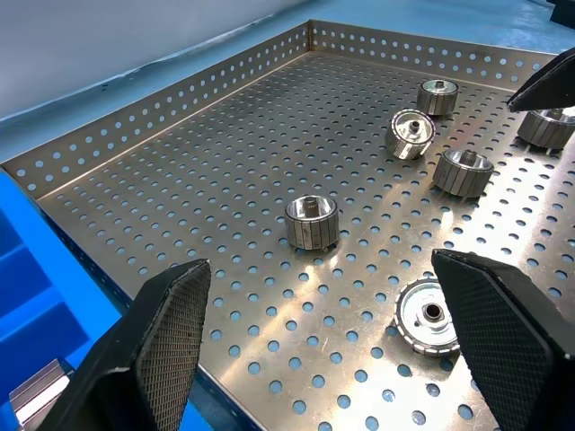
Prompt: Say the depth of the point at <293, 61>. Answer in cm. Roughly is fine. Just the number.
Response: 49

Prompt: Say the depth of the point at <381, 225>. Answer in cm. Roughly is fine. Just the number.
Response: 26

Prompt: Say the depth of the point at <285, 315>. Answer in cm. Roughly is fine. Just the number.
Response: 21

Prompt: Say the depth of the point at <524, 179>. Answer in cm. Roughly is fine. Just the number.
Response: 28

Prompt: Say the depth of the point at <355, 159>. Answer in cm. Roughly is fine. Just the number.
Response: 32

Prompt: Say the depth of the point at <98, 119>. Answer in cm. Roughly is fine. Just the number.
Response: 33

